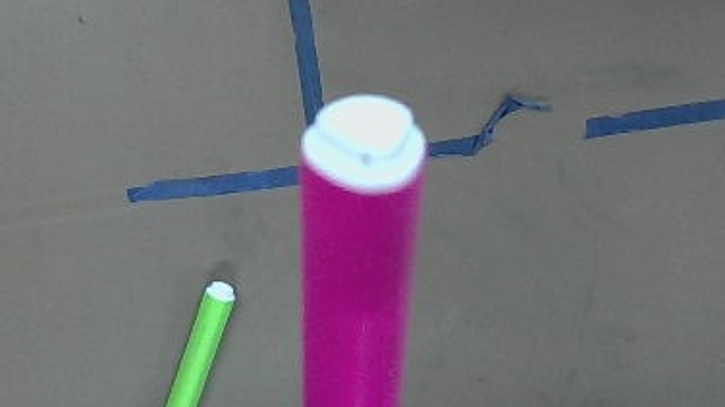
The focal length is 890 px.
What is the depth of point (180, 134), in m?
0.455
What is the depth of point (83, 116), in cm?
45.4
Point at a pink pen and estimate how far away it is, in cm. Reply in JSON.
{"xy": [365, 147], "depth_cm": 11.1}
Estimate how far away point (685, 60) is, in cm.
45.0
